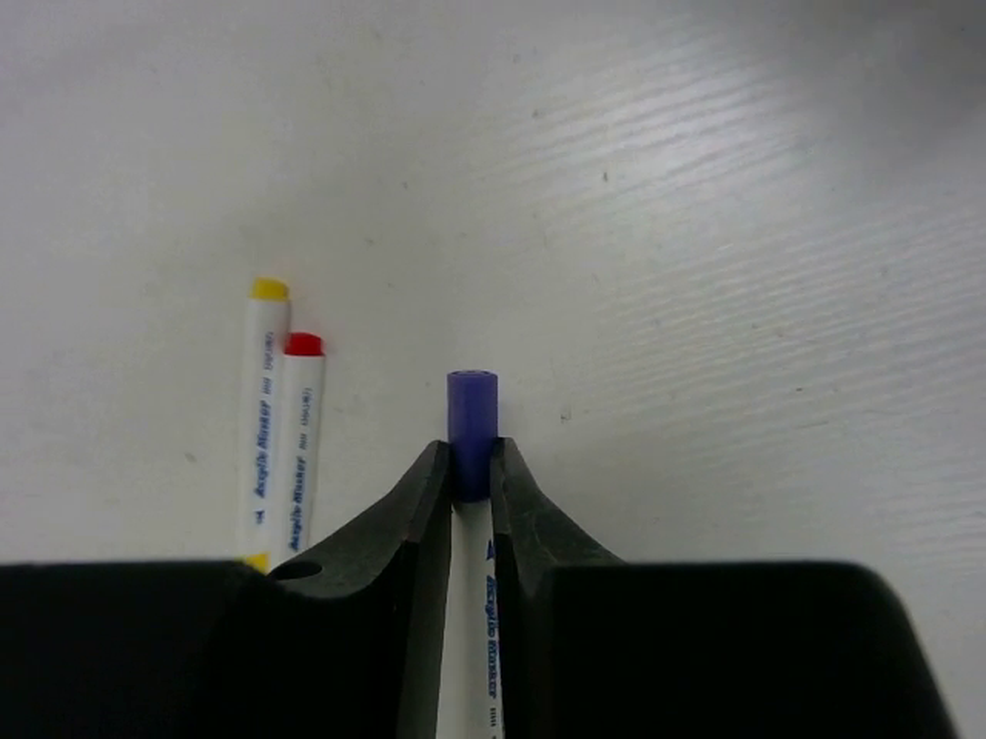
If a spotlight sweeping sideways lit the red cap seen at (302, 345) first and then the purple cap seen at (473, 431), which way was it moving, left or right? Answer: right
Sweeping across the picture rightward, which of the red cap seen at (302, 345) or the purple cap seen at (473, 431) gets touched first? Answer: the red cap
